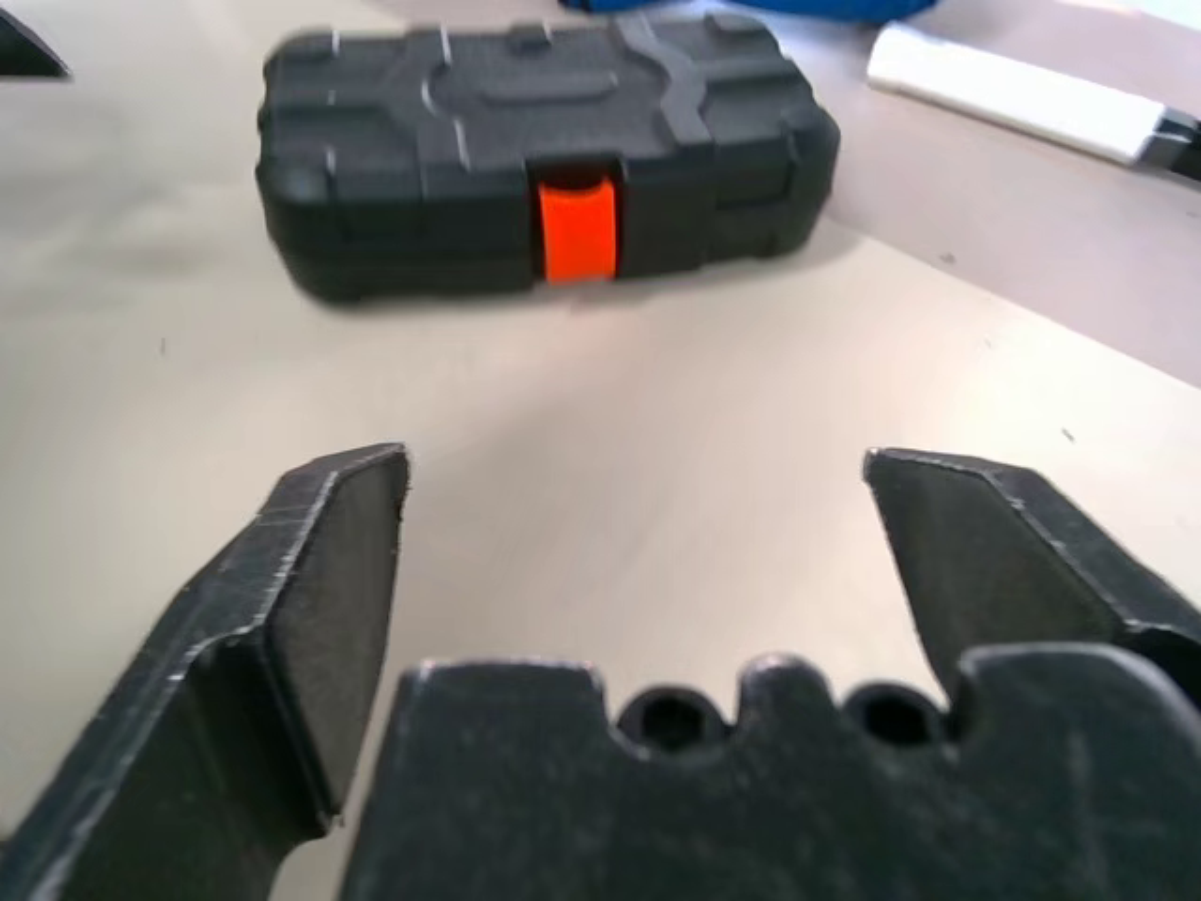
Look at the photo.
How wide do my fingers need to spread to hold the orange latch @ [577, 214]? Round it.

Approx. 1 inch

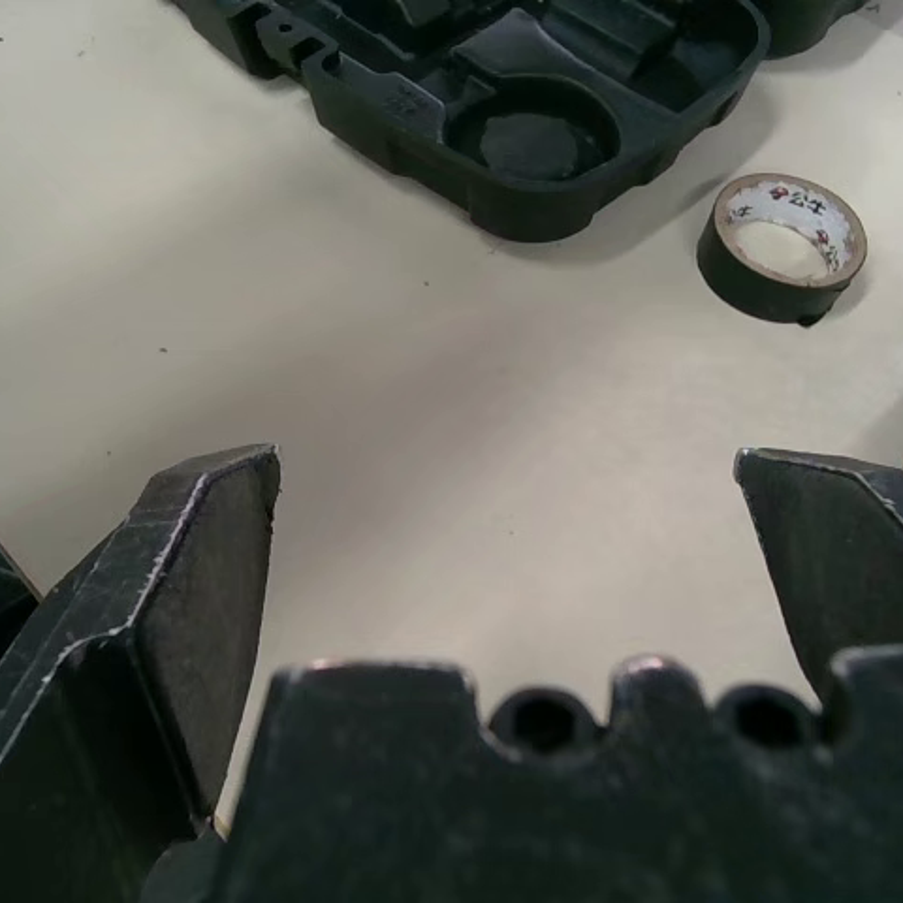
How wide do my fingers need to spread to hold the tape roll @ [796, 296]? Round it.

Approx. 2 inches

